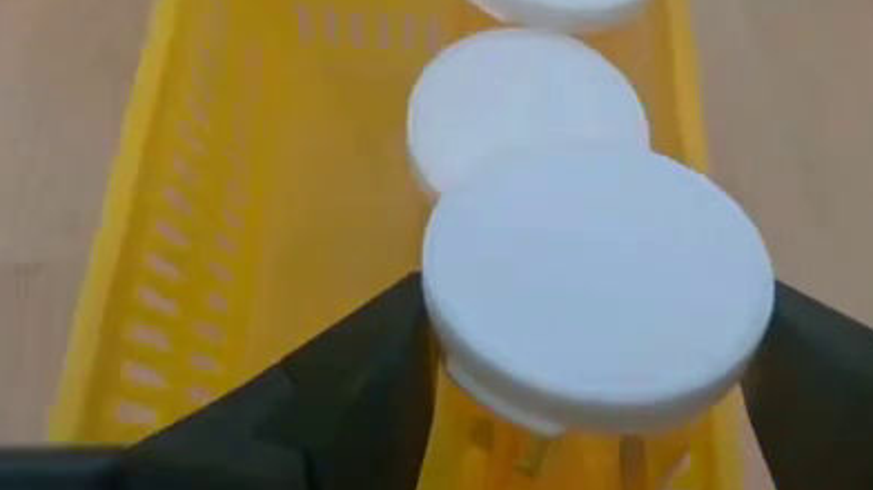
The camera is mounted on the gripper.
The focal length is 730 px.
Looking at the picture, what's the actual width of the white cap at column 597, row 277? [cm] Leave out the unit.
4.4
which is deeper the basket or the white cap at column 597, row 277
basket
